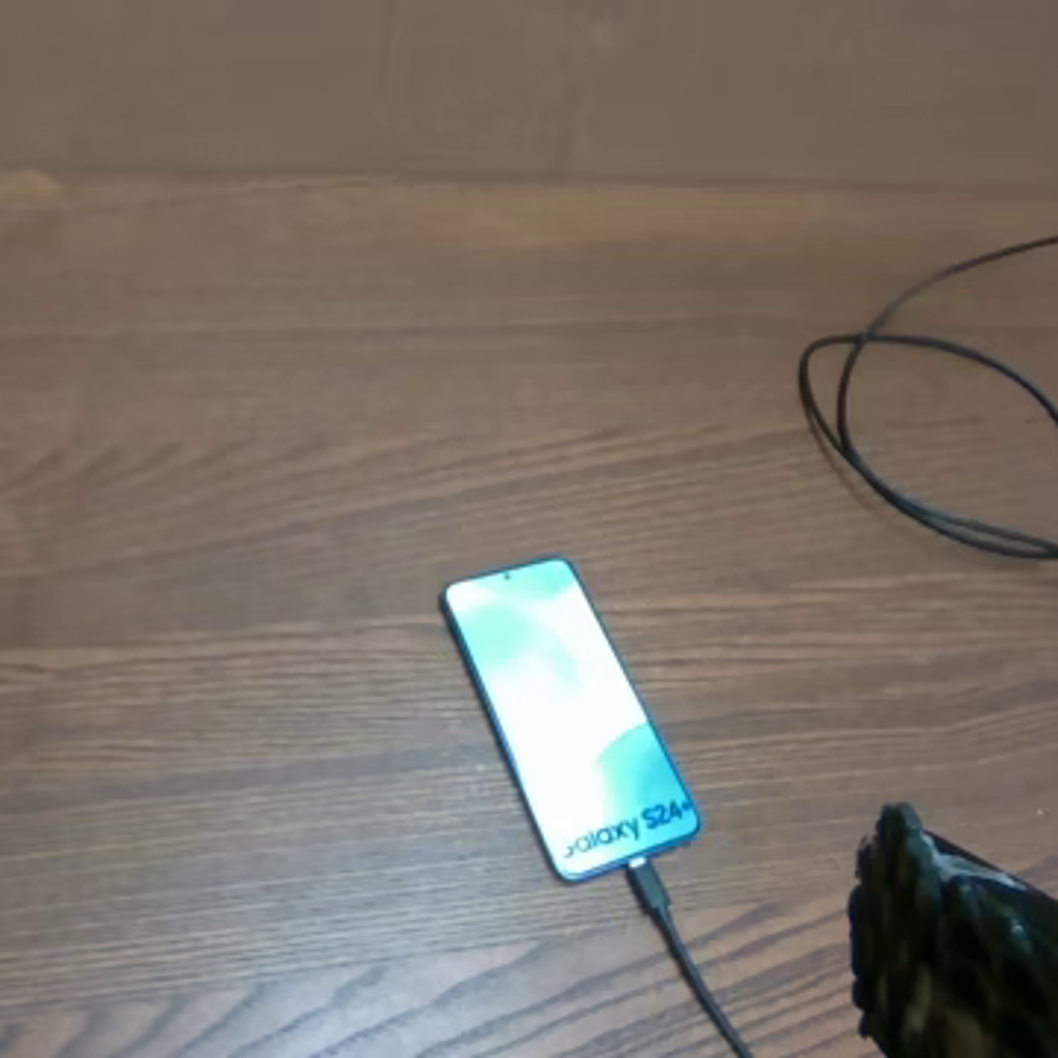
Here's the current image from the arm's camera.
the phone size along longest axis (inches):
6.1
